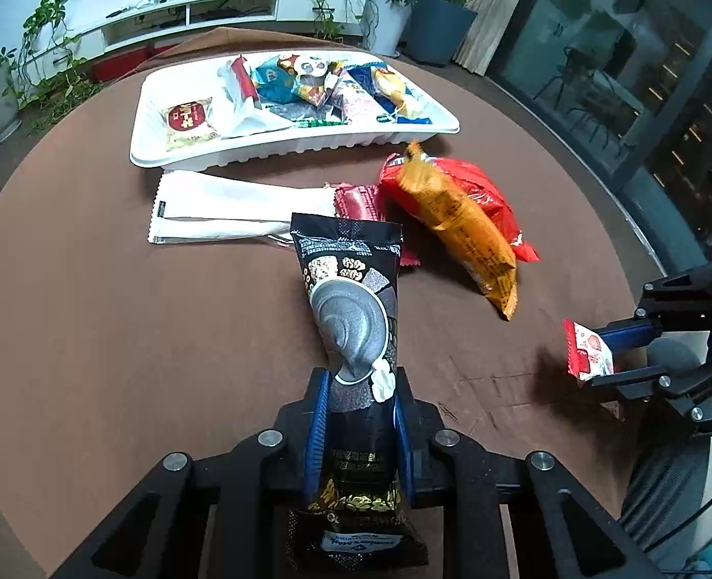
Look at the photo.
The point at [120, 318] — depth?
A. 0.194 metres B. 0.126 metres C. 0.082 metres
B

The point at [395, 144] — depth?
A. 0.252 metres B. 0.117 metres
A

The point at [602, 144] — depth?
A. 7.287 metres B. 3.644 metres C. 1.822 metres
C

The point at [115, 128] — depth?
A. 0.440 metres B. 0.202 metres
B

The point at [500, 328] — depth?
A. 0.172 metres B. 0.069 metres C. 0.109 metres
A

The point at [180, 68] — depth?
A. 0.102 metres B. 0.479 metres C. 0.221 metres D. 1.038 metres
C

